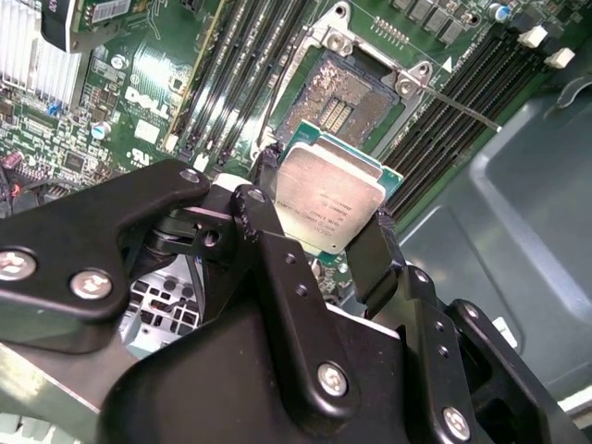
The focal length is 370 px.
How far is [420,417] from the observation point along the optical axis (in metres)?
0.068

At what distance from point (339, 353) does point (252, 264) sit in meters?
0.031

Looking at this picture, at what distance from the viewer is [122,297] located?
6.3 centimetres

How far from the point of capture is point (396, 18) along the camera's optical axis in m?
0.188

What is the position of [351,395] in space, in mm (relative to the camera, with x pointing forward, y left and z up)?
(62, -10, -30)

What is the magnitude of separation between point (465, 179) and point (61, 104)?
253 mm

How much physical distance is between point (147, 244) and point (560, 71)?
0.745ft

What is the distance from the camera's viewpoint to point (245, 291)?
0.092 m

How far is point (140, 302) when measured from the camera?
0.981ft

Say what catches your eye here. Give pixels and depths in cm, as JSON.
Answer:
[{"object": "cpu", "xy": [326, 198], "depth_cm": 14.4}]

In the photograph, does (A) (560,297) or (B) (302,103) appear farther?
(B) (302,103)

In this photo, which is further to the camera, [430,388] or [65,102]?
[65,102]

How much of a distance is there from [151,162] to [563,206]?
233 mm

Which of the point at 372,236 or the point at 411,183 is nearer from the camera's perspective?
the point at 372,236

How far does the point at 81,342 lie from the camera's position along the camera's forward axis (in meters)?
0.059

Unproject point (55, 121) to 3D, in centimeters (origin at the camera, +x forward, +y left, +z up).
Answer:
(22.4, 14.9, 6.1)

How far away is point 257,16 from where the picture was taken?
188 mm

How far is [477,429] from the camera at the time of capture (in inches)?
2.77
